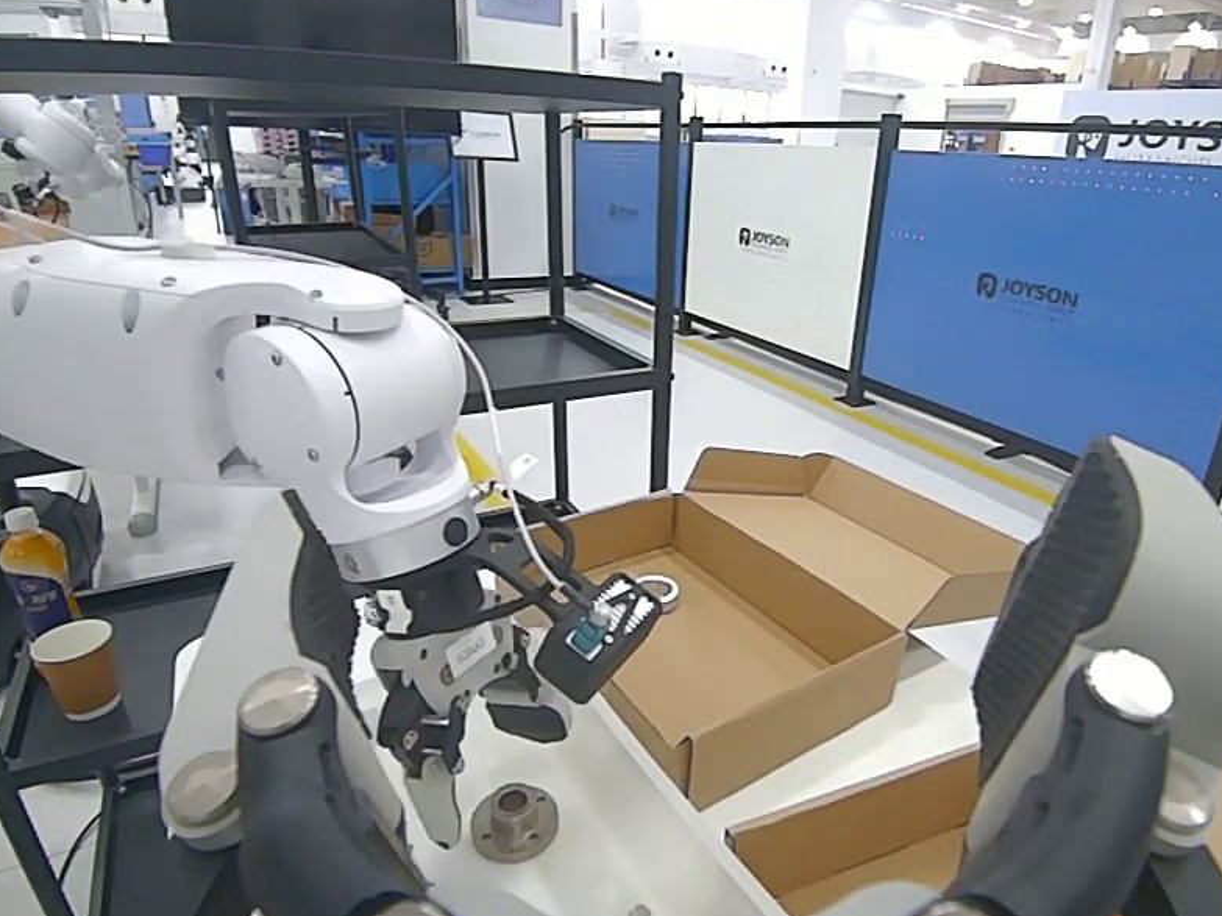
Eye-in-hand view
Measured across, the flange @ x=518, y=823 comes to 5.2 cm.
